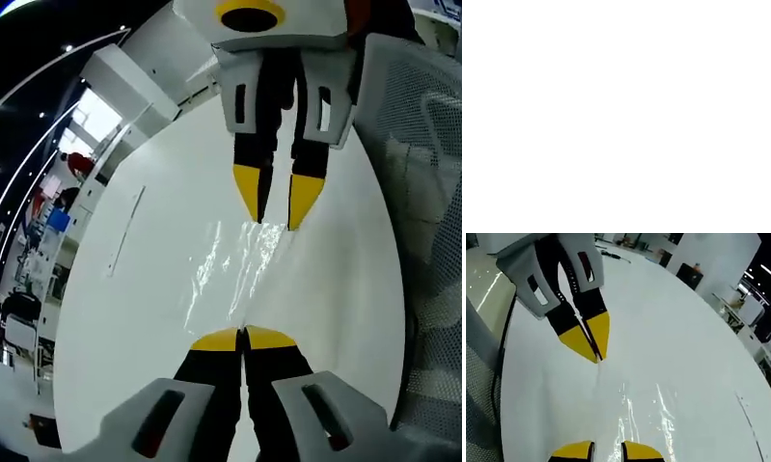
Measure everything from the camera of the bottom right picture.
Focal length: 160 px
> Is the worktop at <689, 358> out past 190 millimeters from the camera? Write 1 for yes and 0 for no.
1
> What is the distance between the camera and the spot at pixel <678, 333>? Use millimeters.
483 millimeters.
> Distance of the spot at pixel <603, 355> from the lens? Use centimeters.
15.6 centimeters.
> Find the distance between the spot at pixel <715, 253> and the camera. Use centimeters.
184.0 centimeters.
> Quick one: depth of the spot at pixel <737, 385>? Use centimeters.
44.0 centimeters.
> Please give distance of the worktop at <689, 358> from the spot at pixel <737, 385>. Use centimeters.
24.6 centimeters.
